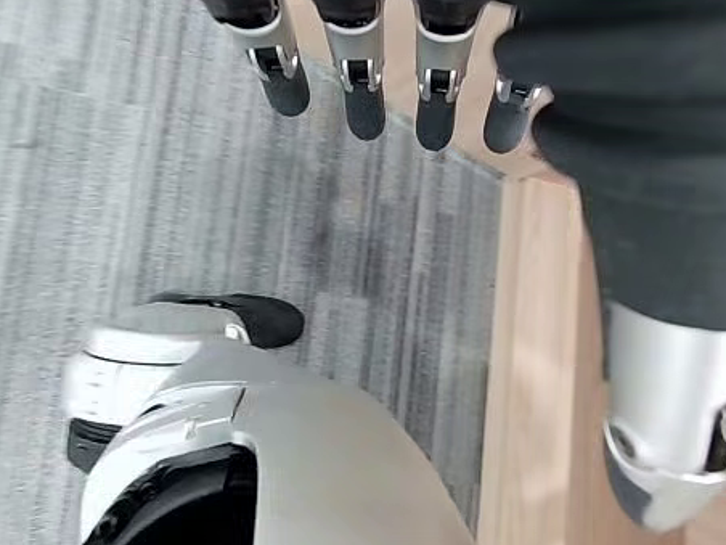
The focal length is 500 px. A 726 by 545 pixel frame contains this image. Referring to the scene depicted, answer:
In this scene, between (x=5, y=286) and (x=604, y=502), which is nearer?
(x=5, y=286)

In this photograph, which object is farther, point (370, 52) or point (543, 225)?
point (543, 225)

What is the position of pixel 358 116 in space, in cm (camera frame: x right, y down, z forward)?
(-0.1, -5.7, 18.1)

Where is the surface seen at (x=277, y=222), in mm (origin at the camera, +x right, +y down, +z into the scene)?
(-111, -66, 660)

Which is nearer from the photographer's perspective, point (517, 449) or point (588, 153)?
point (588, 153)

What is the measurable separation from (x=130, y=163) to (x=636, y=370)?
0.642 meters

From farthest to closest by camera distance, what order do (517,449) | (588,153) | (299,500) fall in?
(517,449)
(299,500)
(588,153)

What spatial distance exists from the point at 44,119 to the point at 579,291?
725 mm

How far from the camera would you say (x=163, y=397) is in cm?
19.6

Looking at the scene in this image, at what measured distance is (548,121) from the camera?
6.3cm

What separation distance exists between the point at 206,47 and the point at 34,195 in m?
0.266

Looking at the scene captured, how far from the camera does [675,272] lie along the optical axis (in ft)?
0.191

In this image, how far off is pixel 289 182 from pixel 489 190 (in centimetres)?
30.6

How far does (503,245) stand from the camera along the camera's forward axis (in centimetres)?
75.0

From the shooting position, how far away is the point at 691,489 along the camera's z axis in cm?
7.5

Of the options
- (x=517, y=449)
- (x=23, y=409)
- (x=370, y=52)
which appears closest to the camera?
(x=370, y=52)

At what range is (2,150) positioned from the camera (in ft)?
1.890

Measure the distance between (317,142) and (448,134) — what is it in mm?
528

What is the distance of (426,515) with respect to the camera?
4.85 inches

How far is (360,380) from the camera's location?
27.04 inches

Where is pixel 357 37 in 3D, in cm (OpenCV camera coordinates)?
(-0.1, -6.9, 14.7)

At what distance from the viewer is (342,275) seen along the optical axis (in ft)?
2.246

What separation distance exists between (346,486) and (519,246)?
64.8 cm
